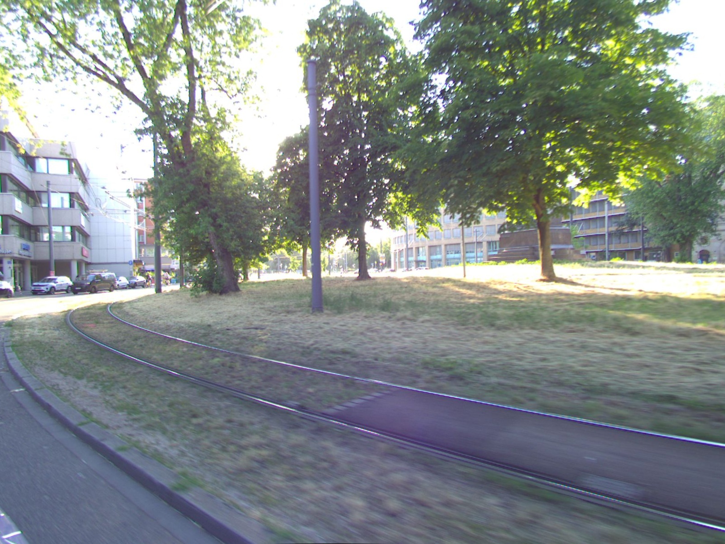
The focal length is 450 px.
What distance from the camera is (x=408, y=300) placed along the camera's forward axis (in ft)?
44.5

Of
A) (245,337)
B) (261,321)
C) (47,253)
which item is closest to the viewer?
(245,337)

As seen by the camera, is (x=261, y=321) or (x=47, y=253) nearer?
(x=261, y=321)

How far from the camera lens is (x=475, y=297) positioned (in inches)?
559

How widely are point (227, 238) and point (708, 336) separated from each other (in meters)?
14.6

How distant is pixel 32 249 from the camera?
4979 centimetres

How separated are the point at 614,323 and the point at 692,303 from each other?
3180 millimetres

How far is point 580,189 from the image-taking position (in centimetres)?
1658

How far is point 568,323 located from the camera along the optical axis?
8.20 metres

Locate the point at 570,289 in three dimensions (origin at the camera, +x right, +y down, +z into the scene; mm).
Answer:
(6568, 532, 14779)

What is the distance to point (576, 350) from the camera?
6451mm

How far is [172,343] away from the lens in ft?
31.3

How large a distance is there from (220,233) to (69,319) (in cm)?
653

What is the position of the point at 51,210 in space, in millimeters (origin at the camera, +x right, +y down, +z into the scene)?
(-36997, -7088, 51553)

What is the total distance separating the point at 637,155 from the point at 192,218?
52.1ft

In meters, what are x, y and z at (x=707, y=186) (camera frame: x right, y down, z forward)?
(33.49, -8.11, 46.40)

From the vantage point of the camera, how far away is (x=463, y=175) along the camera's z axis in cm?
1472

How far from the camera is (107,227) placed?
2616 inches

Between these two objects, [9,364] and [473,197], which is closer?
[9,364]

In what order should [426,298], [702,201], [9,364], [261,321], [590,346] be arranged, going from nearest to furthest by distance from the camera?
1. [590,346]
2. [9,364]
3. [261,321]
4. [426,298]
5. [702,201]

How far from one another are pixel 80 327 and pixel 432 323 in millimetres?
11152

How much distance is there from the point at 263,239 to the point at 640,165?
50.7 ft

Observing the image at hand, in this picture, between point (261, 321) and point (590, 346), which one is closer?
point (590, 346)
